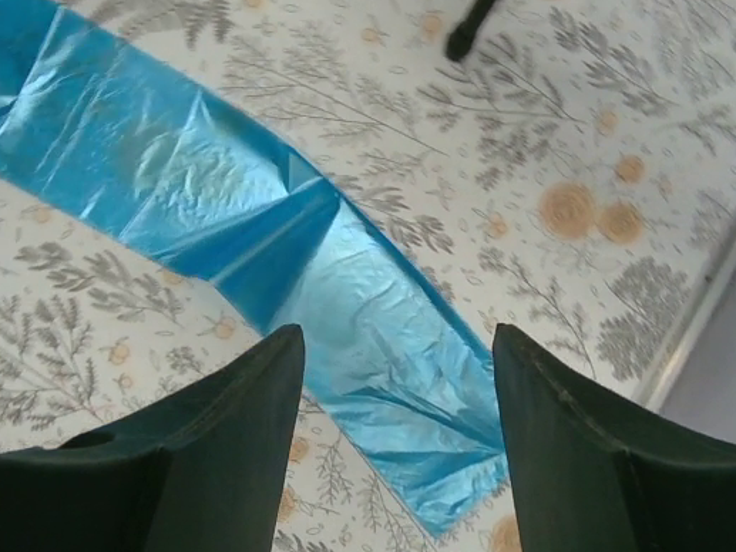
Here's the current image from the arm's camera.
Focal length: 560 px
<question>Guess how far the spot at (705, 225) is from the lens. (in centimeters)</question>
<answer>38.8</answer>
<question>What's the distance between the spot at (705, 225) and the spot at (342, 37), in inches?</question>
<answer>11.4</answer>
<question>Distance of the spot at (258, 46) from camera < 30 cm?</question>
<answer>no</answer>
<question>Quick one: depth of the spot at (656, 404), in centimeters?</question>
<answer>40.1</answer>
